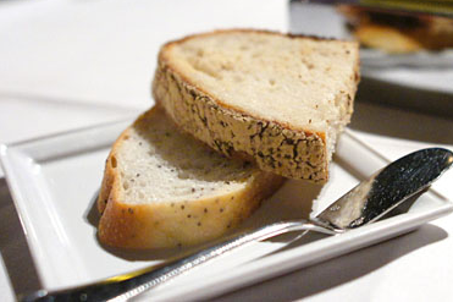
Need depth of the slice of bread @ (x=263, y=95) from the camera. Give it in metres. Around 0.362 meters.
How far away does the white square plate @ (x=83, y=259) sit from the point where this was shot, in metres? 0.306 meters.
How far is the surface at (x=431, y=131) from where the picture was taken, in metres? 0.415 meters, roughly.
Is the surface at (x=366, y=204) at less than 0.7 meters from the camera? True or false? True.
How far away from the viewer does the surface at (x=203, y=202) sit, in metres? About 0.316 meters from the camera.
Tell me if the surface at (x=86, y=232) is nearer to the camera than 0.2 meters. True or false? False.
